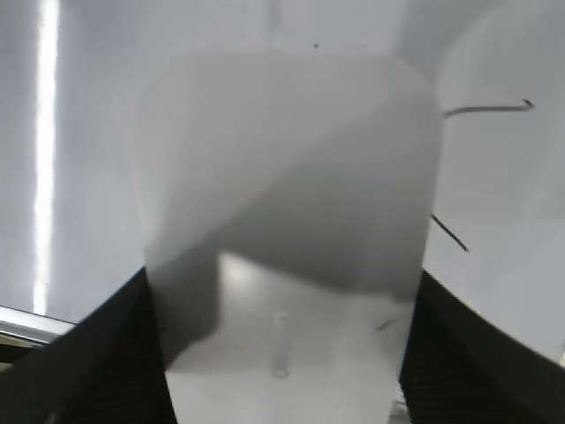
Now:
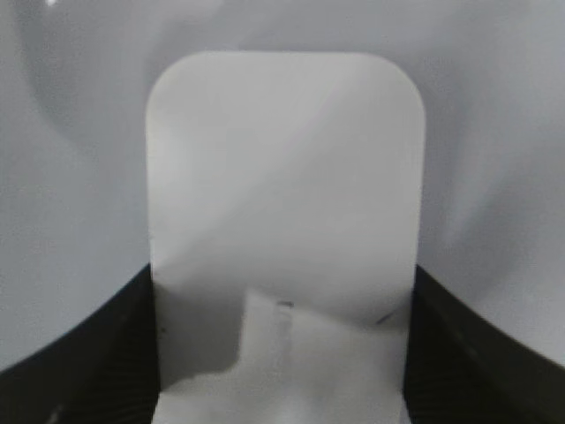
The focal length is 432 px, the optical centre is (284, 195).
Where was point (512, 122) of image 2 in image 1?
out of view
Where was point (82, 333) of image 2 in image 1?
on the gripper
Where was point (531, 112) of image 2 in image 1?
out of view
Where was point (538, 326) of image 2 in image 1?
out of view
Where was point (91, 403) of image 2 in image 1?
on the gripper
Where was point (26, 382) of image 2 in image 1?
on the gripper
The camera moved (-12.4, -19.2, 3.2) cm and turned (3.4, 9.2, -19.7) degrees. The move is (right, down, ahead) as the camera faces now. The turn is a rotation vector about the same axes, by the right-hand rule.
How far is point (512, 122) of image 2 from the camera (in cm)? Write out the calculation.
Match in image 1: out of view, so can't triangulate
Depth by eye ≈ 11.8 cm
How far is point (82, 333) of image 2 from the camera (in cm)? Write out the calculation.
Match in image 1: it moves with the camera, so can't triangulate
Depth by eye ≈ 8.0 cm
